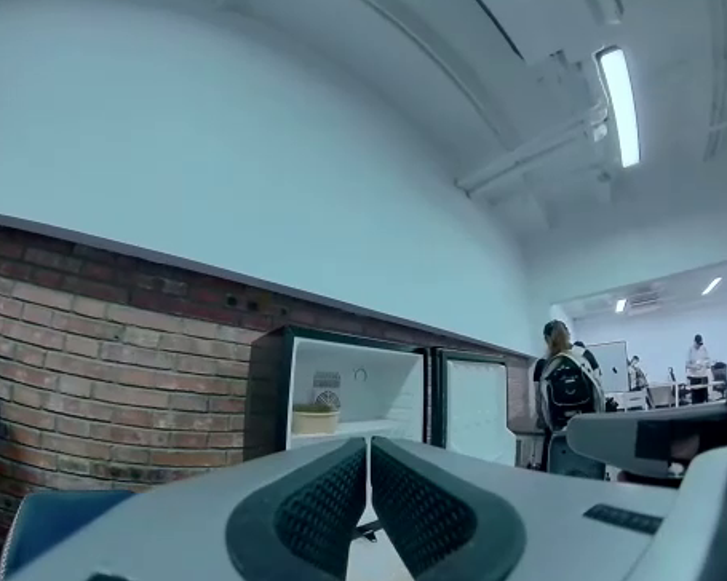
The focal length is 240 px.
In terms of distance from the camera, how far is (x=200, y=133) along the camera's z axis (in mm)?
730

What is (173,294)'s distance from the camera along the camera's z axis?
684 mm

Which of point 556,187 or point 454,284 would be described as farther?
point 556,187

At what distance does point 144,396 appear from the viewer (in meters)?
0.541

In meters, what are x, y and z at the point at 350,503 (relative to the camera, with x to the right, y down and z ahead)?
(-0.006, 0.090, 0.079)

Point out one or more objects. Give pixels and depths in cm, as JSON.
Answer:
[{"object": "small fridge", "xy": [358, 393], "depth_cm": 75.2}]

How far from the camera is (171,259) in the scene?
0.622m

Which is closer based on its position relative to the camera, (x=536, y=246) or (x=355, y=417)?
(x=355, y=417)

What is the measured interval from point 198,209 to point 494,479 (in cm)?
90.3

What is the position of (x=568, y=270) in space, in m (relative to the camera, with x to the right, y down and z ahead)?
(2.592, -0.312, 2.545)

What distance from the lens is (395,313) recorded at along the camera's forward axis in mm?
1114

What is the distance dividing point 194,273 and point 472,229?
6.656ft

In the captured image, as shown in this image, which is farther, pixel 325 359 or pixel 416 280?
pixel 416 280

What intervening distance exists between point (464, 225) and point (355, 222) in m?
1.190

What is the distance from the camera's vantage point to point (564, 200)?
2487mm

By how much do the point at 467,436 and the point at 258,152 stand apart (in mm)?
1266

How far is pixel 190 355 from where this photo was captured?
26.38 inches

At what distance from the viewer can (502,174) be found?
1872mm
